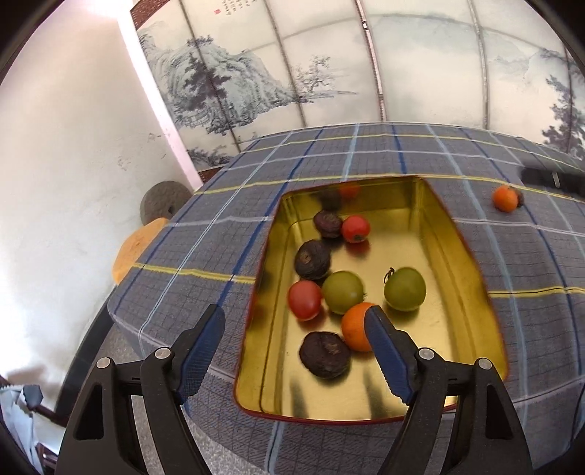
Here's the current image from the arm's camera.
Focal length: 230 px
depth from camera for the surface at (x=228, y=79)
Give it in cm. roughly 102.8 cm
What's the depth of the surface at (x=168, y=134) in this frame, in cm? roughly 142.6 cm
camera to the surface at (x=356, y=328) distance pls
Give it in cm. roughly 14.8 cm
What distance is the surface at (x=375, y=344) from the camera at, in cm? roughly 9.1 cm
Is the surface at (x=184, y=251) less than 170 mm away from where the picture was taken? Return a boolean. false
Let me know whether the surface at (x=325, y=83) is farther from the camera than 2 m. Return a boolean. false
